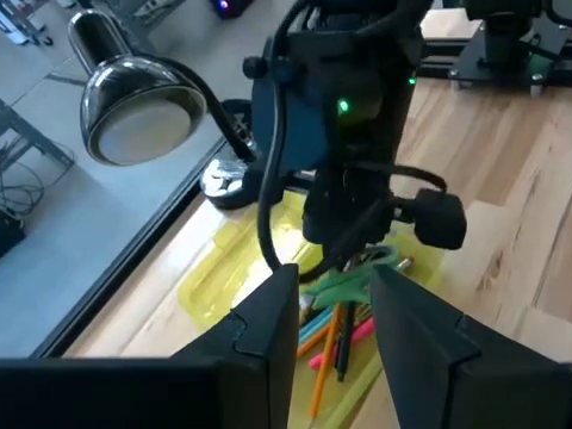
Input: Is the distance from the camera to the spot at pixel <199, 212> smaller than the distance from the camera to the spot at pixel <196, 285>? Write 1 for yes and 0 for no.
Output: 0
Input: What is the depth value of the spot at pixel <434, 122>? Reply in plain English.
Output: 537 mm, roughly.
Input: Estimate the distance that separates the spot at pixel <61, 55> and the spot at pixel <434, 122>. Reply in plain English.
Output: 4413 mm
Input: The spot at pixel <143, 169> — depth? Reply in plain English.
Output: That's 2602 mm.
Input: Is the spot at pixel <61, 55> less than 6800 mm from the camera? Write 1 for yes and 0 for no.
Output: 1
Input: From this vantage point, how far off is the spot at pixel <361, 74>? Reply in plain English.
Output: Depth: 223 mm.
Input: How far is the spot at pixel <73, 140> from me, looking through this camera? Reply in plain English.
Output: Roughly 3135 mm.
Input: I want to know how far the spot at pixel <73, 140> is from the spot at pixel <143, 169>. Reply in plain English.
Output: They're about 964 mm apart.
